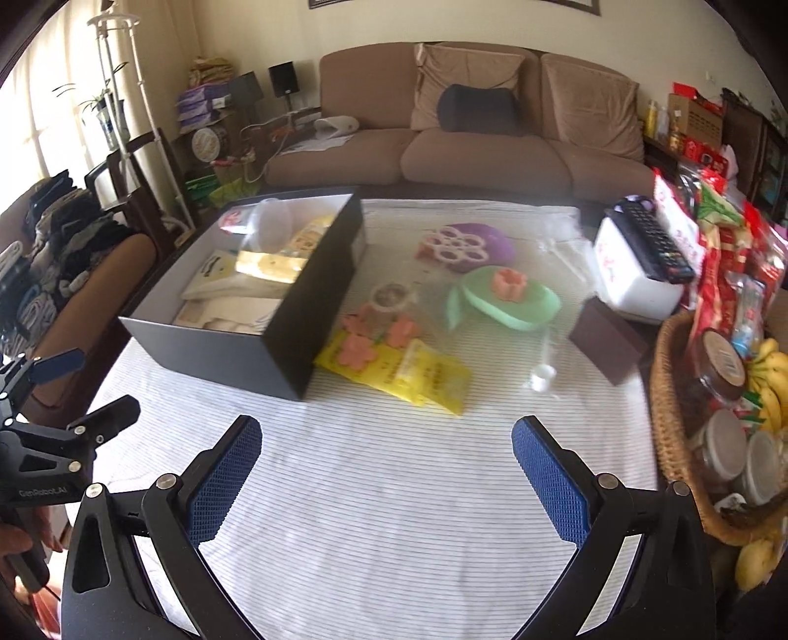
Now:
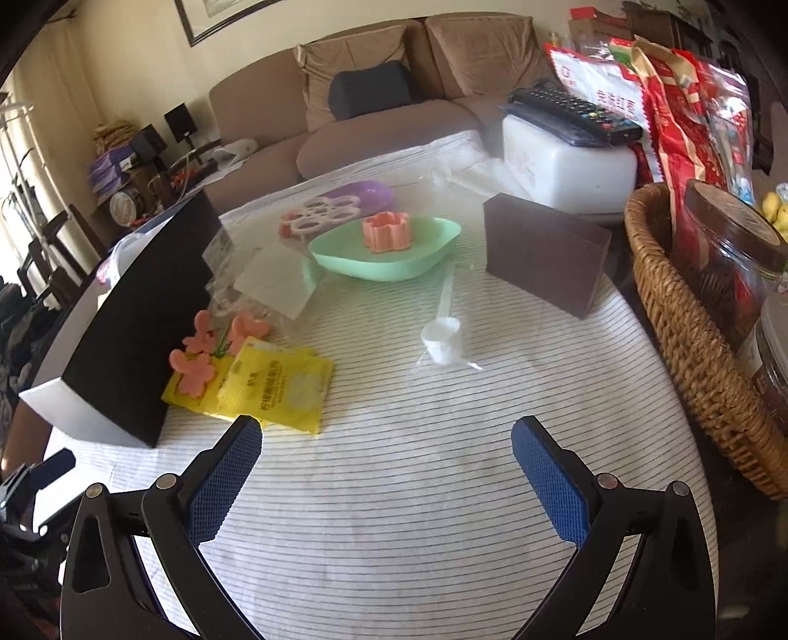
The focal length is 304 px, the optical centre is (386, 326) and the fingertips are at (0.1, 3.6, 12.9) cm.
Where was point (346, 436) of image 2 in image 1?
[476, 420]
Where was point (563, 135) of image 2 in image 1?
[644, 264]
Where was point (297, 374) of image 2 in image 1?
[452, 375]
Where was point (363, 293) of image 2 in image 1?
[490, 327]
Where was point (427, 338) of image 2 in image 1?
[535, 375]
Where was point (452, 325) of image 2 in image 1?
[551, 372]
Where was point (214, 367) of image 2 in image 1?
[375, 350]
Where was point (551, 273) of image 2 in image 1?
[607, 355]
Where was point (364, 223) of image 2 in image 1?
[496, 274]
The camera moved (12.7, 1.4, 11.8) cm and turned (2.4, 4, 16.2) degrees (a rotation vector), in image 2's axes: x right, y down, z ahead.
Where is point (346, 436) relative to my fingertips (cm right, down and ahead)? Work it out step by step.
Match in image 1: (476, 420)
Lens distortion: too large to triangulate
Depth by eye ≈ 18.6 cm
Right of the camera ≈ -2.6 cm
Down from the camera ≈ 7.1 cm
From the fingertips = (right, down, depth) - fingertips = (-2.6, 7.1, 18.6) - (0.1, 3.6, 12.9) = (-2.7, 3.5, 5.7) cm
If I closed now, would that point be between the fingertips? no
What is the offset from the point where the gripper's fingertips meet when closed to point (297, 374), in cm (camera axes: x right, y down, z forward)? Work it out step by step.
Match in image 1: (452, 375)
Lens distortion: small
With the camera's turn undone = (452, 375) rotated by (-2.4, -4, -16.2) degrees = (443, 370)
Parallax in x = 443 - 297 = 146 px
Pixels from centre = 443 - 386 = 57 px
Depth = (focal length × move right - pixels from centre × move ahead) / parallax = (304 × 12.7 - 57 × 11.8) / 146 = (3860.8 - 672.6) / 146 = 3188.2 / 146 = 21.8 cm
Right of the camera ≈ -6.7 cm
Down from the camera ≈ 3.6 cm
From the fingertips = (right, down, depth) - fingertips = (-6.7, 3.6, 21.8) - (0.1, 3.6, 12.9) = (-6.8, 0.0, 8.9) cm
If I closed now, would that point be between the fingertips? no
